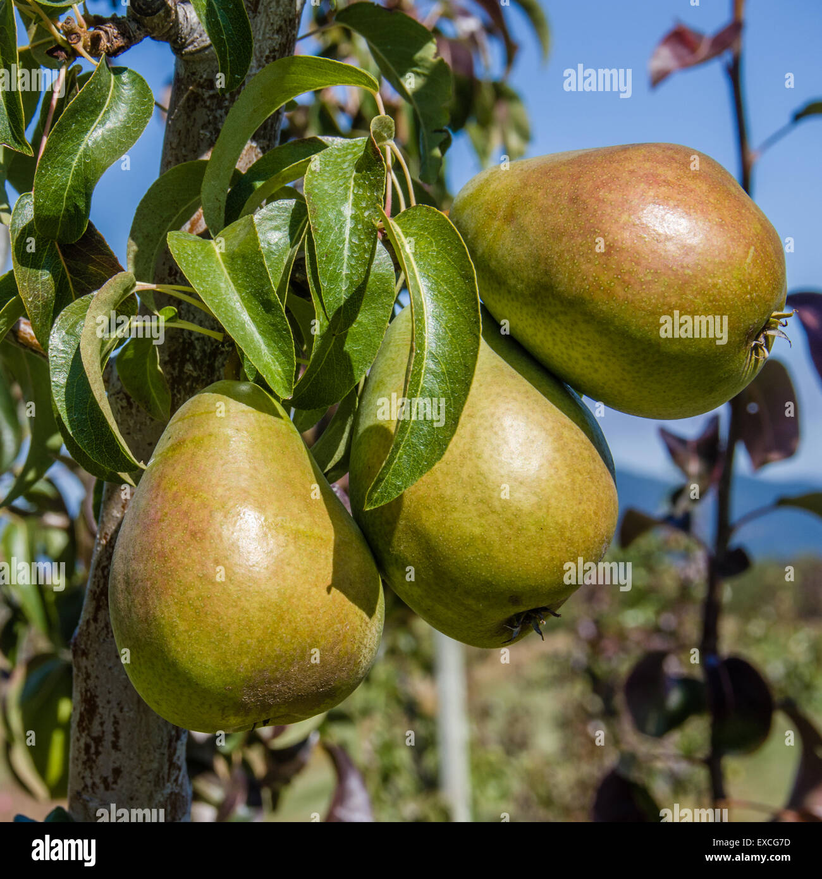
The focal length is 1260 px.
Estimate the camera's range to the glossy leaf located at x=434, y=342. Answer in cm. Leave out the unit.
32.7
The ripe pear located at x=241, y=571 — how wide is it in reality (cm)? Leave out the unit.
7.1
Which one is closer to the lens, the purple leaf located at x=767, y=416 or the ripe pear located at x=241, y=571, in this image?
ripe pear
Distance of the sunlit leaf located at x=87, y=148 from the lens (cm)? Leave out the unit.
34.8
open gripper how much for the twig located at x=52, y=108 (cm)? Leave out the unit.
0.2
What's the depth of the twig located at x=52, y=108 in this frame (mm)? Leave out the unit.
372
